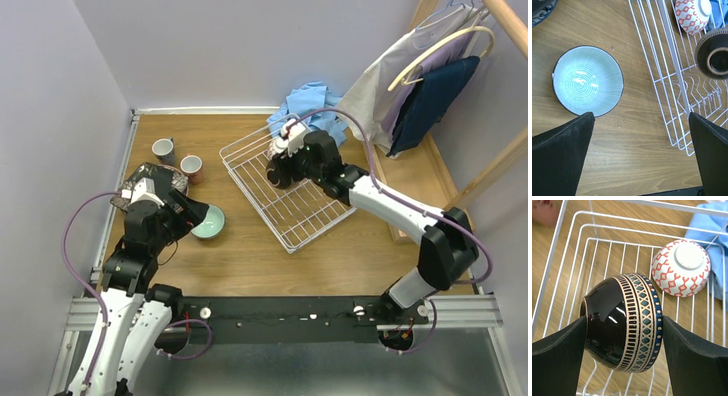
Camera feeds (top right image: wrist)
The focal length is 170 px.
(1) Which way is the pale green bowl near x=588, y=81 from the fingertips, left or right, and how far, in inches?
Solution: left: 4.0 in
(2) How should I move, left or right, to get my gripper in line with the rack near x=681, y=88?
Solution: right
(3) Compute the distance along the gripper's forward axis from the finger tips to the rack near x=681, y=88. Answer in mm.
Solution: 141 mm
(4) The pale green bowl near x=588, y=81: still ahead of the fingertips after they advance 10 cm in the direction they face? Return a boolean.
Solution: true
